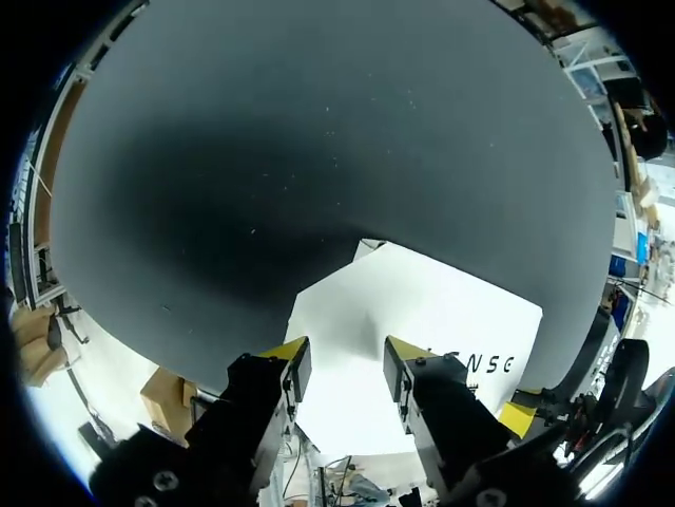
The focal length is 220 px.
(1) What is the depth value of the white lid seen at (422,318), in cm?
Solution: 14 centimeters.
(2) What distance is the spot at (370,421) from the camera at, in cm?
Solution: 13 centimeters.
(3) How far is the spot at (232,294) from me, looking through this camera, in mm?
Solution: 155 millimeters.
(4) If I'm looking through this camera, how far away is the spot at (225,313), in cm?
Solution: 16 centimeters.
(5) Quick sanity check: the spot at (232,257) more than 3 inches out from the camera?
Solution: Yes.
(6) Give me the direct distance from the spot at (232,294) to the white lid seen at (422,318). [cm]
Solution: 14 centimeters.
